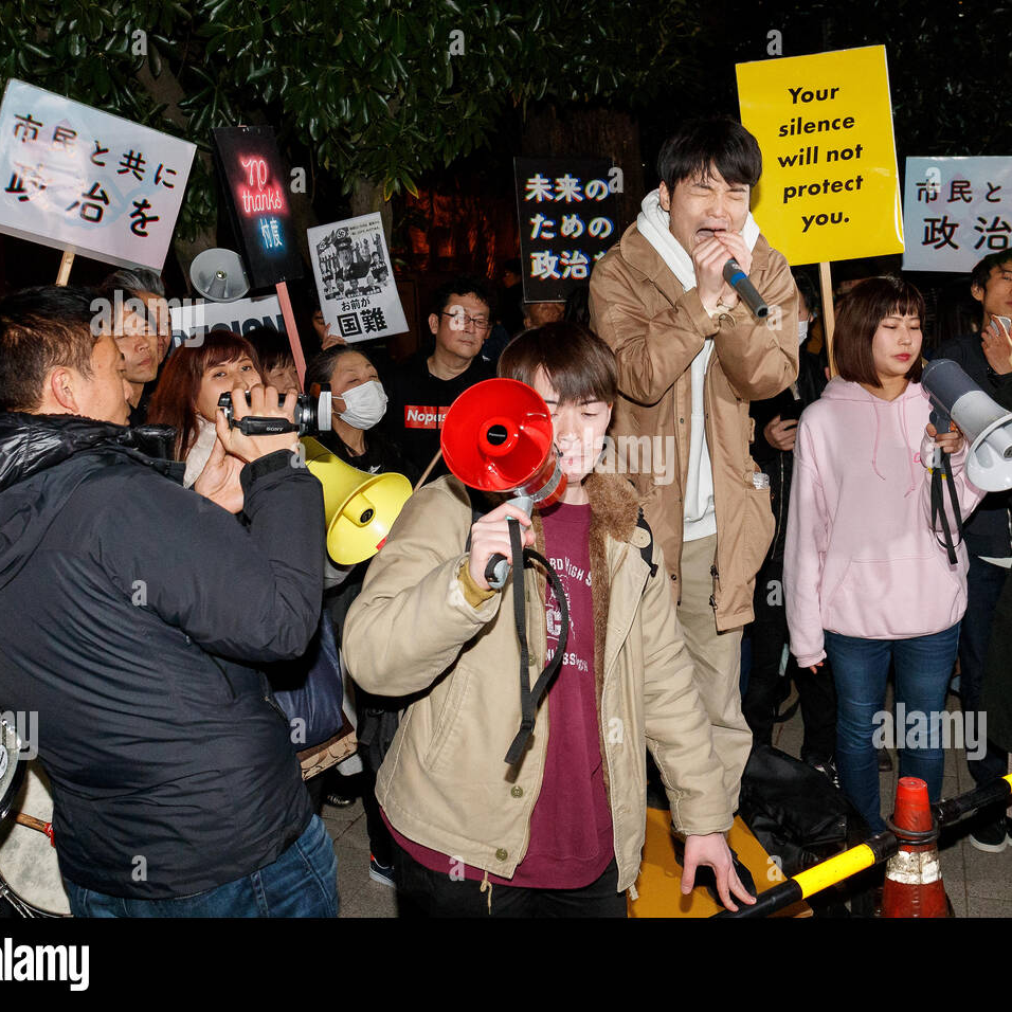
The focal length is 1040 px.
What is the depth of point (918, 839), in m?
2.359
